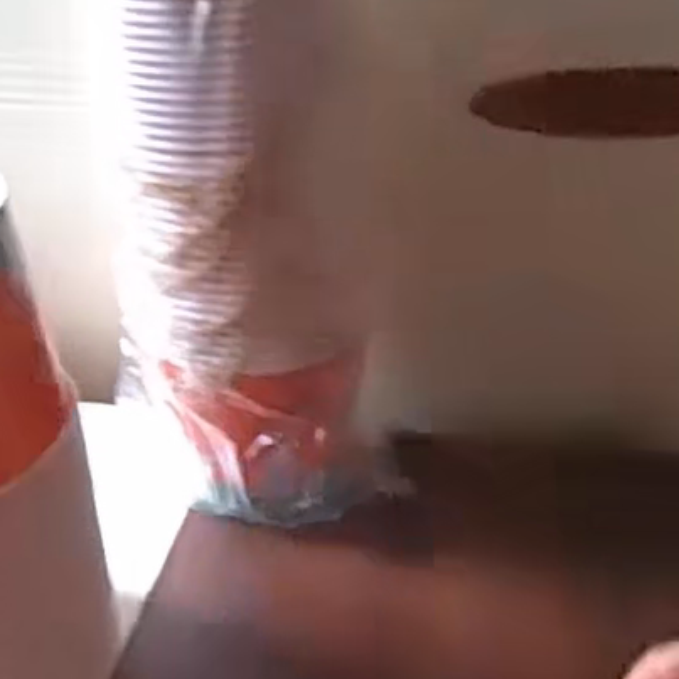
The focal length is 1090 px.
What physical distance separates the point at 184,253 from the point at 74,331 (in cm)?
40.9

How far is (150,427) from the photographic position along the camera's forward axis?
84.9cm

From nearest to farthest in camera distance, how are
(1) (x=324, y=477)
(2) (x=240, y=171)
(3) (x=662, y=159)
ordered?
1. (2) (x=240, y=171)
2. (1) (x=324, y=477)
3. (3) (x=662, y=159)

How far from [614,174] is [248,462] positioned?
0.395m

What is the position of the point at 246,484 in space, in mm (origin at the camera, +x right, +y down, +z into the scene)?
(-64, 99, 751)

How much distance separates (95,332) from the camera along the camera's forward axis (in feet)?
3.436

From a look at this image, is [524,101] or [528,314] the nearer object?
[524,101]

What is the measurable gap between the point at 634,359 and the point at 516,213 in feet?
0.497

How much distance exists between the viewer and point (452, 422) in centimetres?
95.1

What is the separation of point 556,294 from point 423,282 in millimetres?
110

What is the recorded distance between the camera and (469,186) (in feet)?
3.064

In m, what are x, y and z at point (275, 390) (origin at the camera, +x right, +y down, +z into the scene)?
(-0.043, 0.033, 0.724)

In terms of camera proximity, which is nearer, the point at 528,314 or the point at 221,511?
the point at 221,511

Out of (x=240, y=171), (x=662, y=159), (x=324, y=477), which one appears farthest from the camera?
(x=662, y=159)

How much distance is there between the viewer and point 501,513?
3.009ft

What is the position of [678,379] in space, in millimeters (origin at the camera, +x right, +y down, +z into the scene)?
(263, 30, 889)

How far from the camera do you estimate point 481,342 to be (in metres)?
0.943

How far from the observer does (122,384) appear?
85.1 centimetres

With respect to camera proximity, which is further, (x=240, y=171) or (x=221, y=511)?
(x=221, y=511)

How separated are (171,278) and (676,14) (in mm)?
482

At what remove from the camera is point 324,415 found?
0.760 m

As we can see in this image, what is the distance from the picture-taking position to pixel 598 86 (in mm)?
766

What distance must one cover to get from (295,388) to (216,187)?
0.524ft
